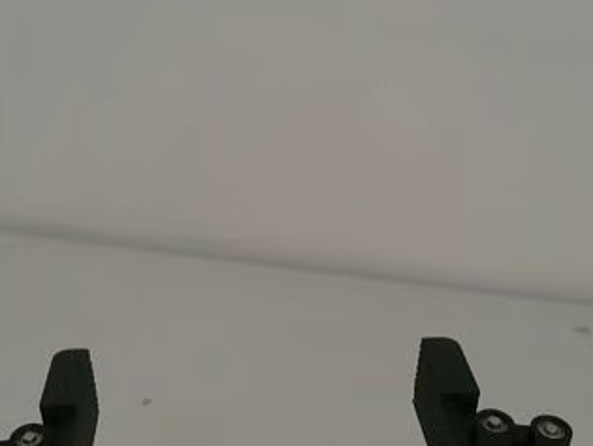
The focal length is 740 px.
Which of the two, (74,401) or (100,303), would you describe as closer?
(74,401)

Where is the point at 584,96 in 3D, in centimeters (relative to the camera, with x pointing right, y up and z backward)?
(15.6, 6.8, -42.5)

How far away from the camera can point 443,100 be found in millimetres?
434

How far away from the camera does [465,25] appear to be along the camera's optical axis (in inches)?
16.24

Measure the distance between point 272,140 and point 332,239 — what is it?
3.05 inches

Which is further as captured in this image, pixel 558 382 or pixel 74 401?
pixel 558 382

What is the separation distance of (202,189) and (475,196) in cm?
16.9

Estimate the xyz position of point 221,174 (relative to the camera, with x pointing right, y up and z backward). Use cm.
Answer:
(-4.8, 3.0, -47.2)

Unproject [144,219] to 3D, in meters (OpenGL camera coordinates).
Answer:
(-0.103, 0.002, -0.494)

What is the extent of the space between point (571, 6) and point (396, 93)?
9.8 cm

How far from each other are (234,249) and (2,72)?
0.185 m

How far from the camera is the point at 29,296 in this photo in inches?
16.48

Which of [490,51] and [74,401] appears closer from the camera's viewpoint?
[74,401]

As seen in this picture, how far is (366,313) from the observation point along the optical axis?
438mm

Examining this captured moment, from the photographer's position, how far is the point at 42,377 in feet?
1.181

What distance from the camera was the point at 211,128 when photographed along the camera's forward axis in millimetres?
457

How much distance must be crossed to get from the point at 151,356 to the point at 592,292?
28.2cm

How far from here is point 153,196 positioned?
1.592 ft

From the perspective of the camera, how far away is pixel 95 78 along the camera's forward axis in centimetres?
44.8

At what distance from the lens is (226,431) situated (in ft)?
1.119

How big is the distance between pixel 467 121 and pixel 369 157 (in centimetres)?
5.9
